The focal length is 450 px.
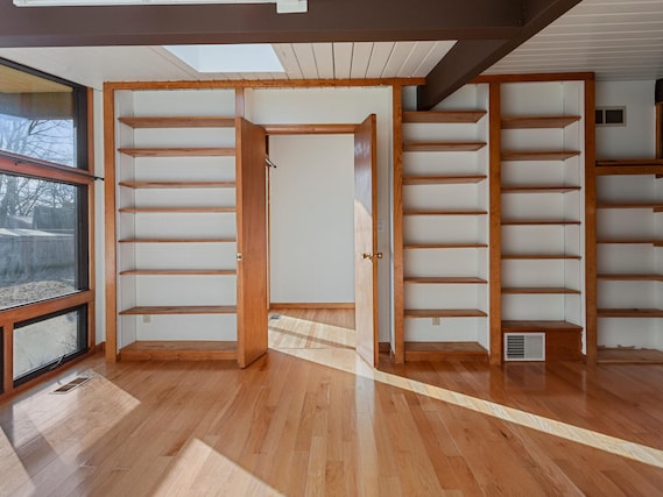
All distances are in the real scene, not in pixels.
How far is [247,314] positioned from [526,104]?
3.12m

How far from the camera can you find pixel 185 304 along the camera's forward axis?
428 cm

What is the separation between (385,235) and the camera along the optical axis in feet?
13.9

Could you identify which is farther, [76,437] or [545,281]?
[545,281]

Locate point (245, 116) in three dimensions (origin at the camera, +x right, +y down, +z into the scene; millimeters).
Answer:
(-788, -1204, 4090)

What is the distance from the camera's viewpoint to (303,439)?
8.12 feet

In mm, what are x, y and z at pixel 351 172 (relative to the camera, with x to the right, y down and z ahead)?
(301, -1147, 6755)

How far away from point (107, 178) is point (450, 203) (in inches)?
121

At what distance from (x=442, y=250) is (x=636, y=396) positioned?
183cm

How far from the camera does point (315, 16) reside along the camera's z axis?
2315 millimetres

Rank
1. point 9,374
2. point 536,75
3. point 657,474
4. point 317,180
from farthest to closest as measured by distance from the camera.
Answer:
point 317,180, point 536,75, point 9,374, point 657,474

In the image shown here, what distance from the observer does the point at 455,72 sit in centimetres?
318

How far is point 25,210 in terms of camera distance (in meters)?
3.39

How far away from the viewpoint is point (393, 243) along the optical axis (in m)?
3.98

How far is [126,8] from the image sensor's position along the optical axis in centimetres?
234

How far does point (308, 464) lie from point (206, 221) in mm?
2655

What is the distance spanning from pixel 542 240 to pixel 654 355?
1359 mm

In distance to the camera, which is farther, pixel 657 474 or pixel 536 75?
pixel 536 75

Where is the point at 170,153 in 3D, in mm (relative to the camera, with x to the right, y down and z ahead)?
(-1450, -861, 4037)

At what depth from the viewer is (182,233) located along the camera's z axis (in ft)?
13.9

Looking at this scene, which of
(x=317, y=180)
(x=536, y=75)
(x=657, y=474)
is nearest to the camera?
(x=657, y=474)

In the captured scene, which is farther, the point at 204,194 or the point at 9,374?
the point at 204,194

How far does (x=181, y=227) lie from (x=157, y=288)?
0.63m
